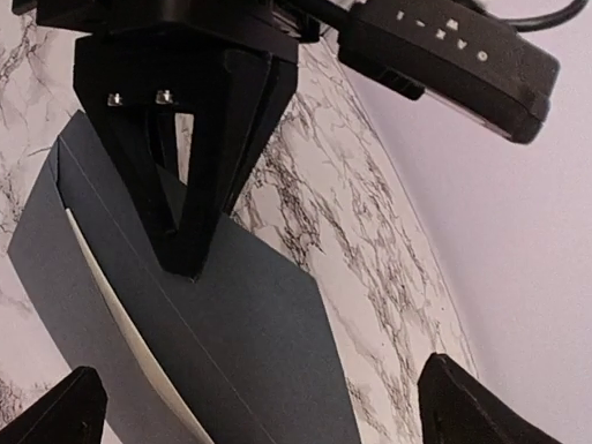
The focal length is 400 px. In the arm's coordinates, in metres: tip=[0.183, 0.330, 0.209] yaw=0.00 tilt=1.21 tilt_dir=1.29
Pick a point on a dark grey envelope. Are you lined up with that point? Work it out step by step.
Dark grey envelope: at (240, 337)
Spot straight below the gripper: (83, 418)
Error right in the picture ~ 0.015 m
Error up in the picture ~ 0.025 m
Picture right, in the arm's axes = (cos(yaw), sin(yaw)) = (cos(0.00), sin(0.00)) = (1.000, 0.000)
Picture up, in the arm's axes = (-sin(yaw), cos(yaw)) = (0.000, 1.000)
Move = error right * picture right + error up * picture up = 0.015 * (1.000, 0.000) + 0.025 * (0.000, 1.000) = (0.015, 0.025) m
Goal = tip + move = (0.183, 0.330) + (0.015, 0.025) = (0.198, 0.355) m
Length of the move = sqrt(0.015**2 + 0.025**2) = 0.029 m
Lined up (within 0.02 m)? 0.029 >= 0.02, so no
